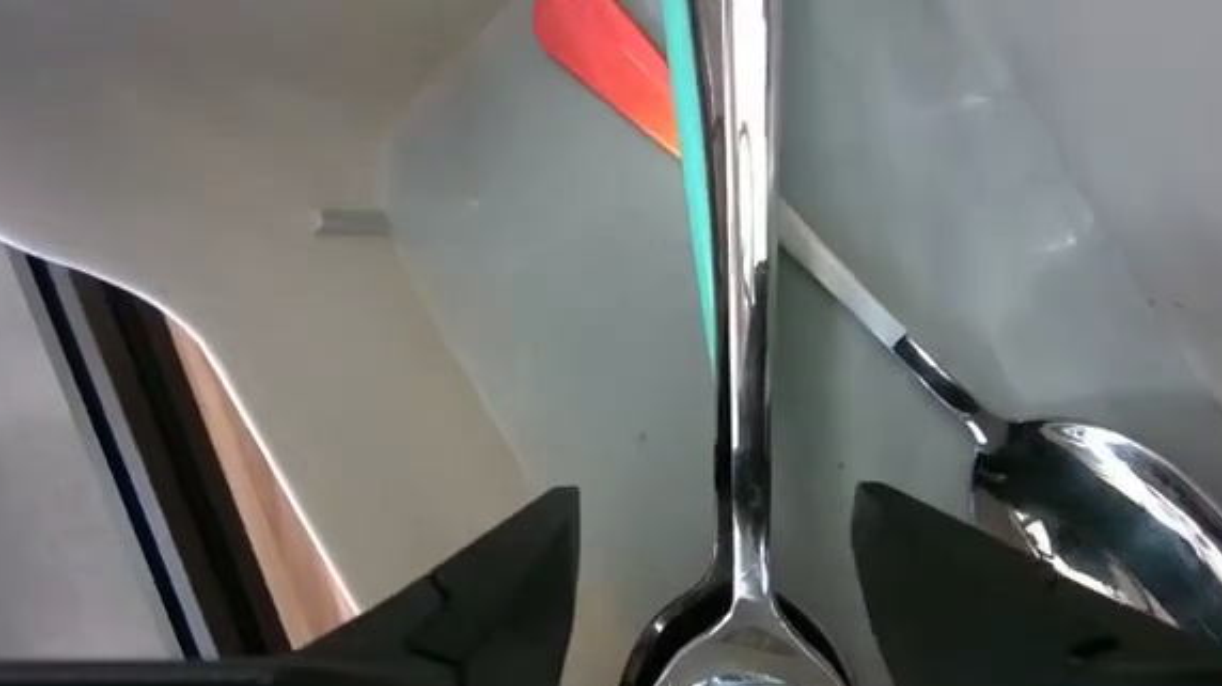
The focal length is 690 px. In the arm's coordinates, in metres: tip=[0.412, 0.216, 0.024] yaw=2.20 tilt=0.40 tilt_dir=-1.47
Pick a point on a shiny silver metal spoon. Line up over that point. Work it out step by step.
Shiny silver metal spoon: pixel (729, 428)
Where the gripper would land: (723, 506)
Offset right in the picture ≈ 0.001 m
Offset up in the picture ≈ 0.013 m
Picture right, in the arm's axes = (cos(yaw), sin(yaw)) = (cos(2.20), sin(2.20)) = (-0.589, 0.808)
Picture up, in the arm's axes = (-sin(yaw), cos(yaw)) = (-0.808, -0.589)
Move = offset right × picture right + offset up × picture up = 0.001 × (-0.589, 0.808) + 0.013 × (-0.808, -0.589) = (-0.011, -0.007) m
Target = tip + move = (0.412, 0.216) + (-0.011, -0.007) = (0.401, 0.209) m
Length of the move = √((-0.011)² + (-0.007)²) = 0.013 m
Already lined up (within 0.02 m)? 0.013 < 0.02, so yes
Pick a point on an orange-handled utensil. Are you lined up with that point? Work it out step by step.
Orange-handled utensil: pixel (605, 52)
Where the gripper would land: (723, 506)
Offset right in the picture ≈ -0.030 m
Offset up in the picture ≈ 0.079 m
Picture right, in the arm's axes = (cos(yaw), sin(yaw)) = (cos(2.20), sin(2.20)) = (-0.589, 0.808)
Picture up, in the arm's axes = (-sin(yaw), cos(yaw)) = (-0.808, -0.589)
Move = offset right × picture right + offset up × picture up = -0.030 × (-0.589, 0.808) + 0.079 × (-0.808, -0.589) = (-0.046, -0.071) m
Target = tip + move = (0.412, 0.216) + (-0.046, -0.071) = (0.366, 0.145) m
Length of the move = √((-0.046)² + (-0.071)²) = 0.085 m
Lined up (within 0.02 m)? 0.085 ≥ 0.02, so no
